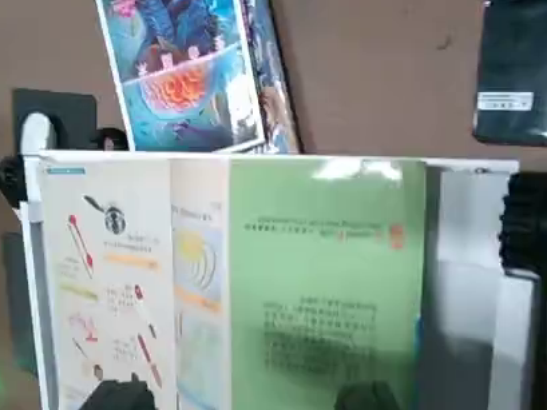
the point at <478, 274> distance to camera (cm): 21
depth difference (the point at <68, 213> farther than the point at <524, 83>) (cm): 10
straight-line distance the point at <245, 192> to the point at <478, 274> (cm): 11
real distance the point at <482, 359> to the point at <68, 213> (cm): 32
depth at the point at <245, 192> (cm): 24
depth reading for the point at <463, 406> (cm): 22
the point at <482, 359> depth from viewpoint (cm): 21
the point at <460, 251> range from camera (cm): 21
